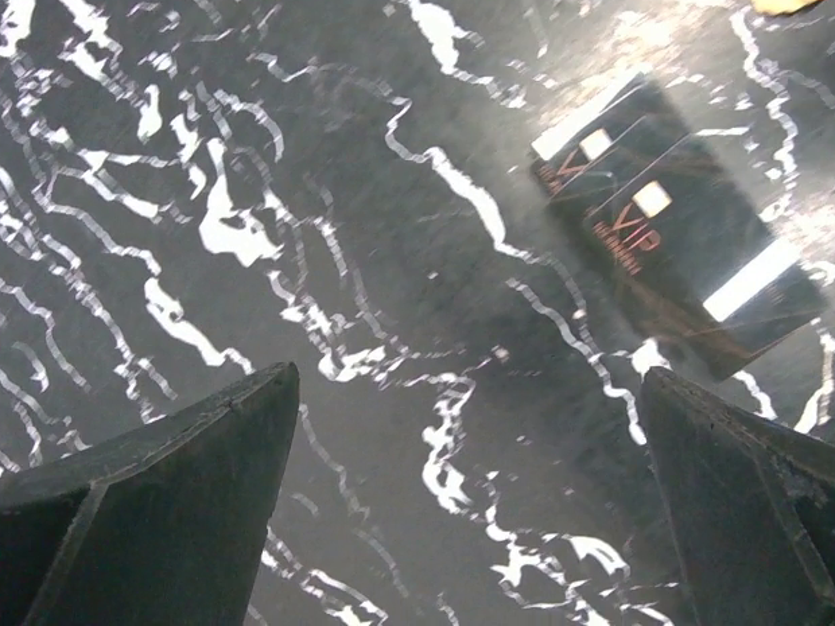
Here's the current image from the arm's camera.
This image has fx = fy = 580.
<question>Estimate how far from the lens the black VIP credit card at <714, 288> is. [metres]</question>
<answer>Approx. 0.230m</answer>
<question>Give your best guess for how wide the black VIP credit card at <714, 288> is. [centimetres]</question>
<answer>Approx. 6.0cm</answer>
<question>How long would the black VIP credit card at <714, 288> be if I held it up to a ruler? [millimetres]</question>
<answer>Approx. 116mm</answer>
